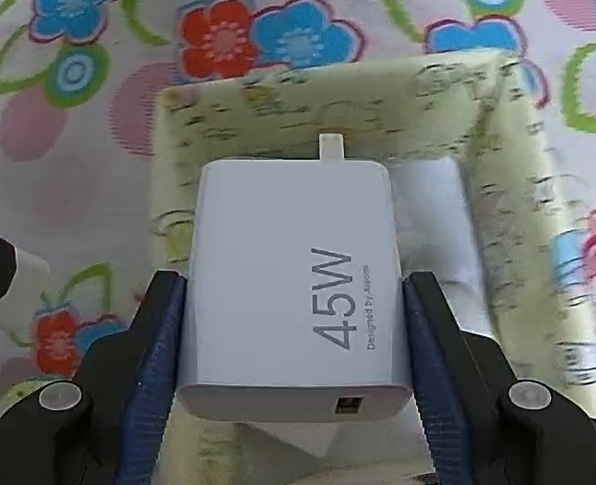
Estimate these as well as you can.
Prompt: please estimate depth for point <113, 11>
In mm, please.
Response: Roughly 358 mm.

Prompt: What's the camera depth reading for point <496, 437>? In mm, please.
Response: Roughly 75 mm.

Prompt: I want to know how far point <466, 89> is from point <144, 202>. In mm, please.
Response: Roughly 189 mm.

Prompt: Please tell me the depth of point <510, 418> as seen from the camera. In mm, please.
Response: Roughly 76 mm.

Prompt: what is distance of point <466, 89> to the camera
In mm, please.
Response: Roughly 232 mm.

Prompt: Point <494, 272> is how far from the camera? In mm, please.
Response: Roughly 255 mm.

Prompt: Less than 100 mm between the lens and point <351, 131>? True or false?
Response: False.

